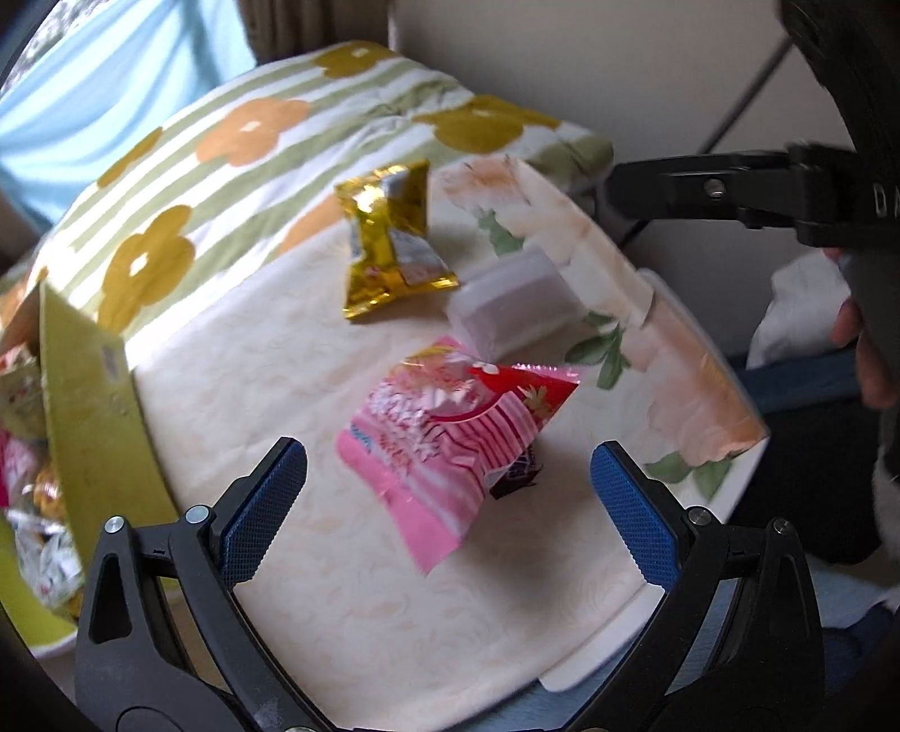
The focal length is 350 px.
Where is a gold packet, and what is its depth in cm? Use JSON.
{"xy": [390, 235], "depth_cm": 22.4}
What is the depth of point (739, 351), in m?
0.580
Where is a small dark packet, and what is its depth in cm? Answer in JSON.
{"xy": [514, 478], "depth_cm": 20.4}
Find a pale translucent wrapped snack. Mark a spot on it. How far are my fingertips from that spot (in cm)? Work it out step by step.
Where the fingertips would meet: at (449, 435), depth ≈ 13.1 cm
Pale translucent wrapped snack: at (512, 303), depth ≈ 22.7 cm
Ahead = object depth - fingertip depth = 22.7 - 13.1 = 9.6 cm
Right of the fingertips ≈ 4.1 cm
Down from the fingertips ≈ -6.2 cm
Distance = sqrt(ahead^2 + right^2 + down^2) = sqrt(9.6^2 + 4.1^2 + (-6.2)^2) = 12.1 cm
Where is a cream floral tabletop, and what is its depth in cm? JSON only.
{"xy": [235, 360], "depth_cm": 23.1}
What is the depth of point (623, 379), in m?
0.247
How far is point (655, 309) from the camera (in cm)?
25.1
